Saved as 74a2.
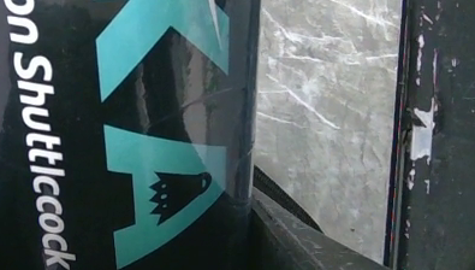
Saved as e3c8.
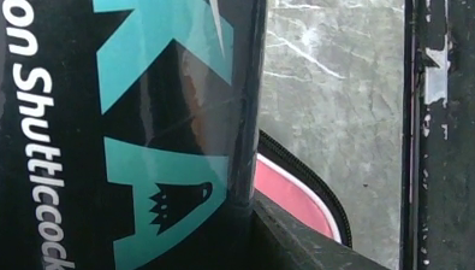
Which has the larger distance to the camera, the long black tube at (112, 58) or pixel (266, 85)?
Pixel (266, 85).
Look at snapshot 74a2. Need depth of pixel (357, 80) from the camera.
About 32.8 cm.
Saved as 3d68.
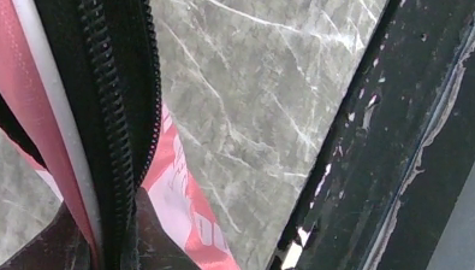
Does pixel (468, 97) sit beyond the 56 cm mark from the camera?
No.
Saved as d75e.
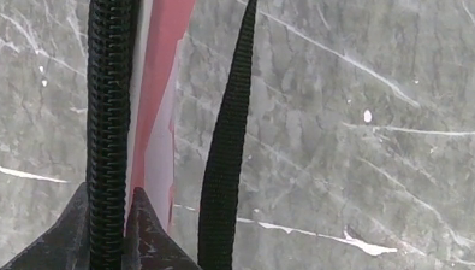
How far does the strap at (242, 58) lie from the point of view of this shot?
About 36.4 cm.
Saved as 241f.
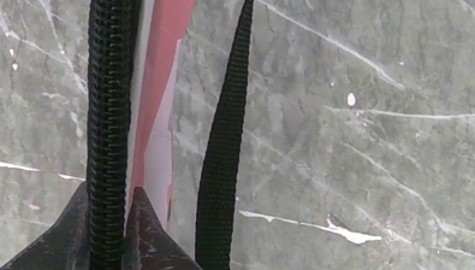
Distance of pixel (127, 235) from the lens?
About 10.2 cm.
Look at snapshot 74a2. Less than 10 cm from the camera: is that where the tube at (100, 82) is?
Yes.
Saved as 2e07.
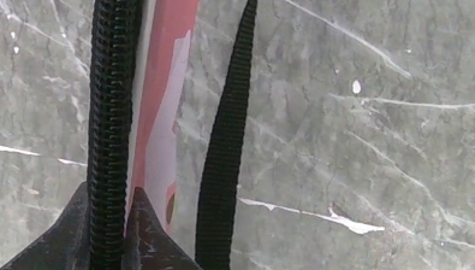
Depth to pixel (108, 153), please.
About 10.2 cm.
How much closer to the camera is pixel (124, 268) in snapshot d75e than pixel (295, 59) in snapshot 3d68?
24.6 cm.
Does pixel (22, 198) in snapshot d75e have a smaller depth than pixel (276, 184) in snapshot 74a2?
No.
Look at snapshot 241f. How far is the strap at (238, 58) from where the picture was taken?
About 34.7 cm.
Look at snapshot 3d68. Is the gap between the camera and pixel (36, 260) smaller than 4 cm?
No.
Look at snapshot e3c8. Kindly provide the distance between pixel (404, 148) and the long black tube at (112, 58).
About 23.6 cm.
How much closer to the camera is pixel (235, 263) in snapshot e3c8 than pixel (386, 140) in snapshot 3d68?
26.5 cm.
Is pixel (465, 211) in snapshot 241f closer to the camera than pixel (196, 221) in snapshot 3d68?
No.
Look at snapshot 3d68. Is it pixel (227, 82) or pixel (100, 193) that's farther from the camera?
Pixel (227, 82).
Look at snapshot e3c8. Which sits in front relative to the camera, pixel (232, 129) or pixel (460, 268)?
Pixel (232, 129).
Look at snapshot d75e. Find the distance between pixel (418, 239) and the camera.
About 36.8 cm.
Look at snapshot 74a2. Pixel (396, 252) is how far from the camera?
About 30.2 cm.
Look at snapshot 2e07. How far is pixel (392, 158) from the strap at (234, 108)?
About 10.3 cm.
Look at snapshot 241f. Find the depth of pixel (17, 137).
About 34.4 cm.
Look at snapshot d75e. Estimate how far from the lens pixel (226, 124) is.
About 36.7 cm.
